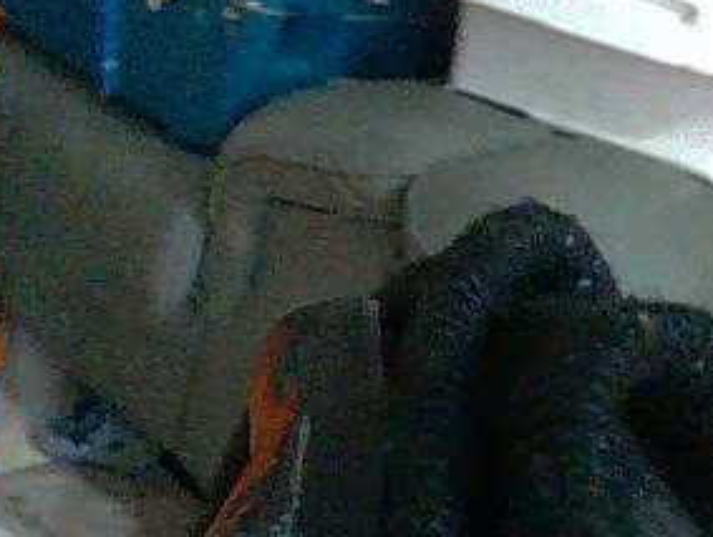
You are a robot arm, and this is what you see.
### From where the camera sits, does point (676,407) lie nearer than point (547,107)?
Yes

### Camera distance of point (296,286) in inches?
39.0 inches

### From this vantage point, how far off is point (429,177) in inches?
35.1 inches

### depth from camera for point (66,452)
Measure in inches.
47.6 inches

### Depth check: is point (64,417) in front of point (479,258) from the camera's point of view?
No

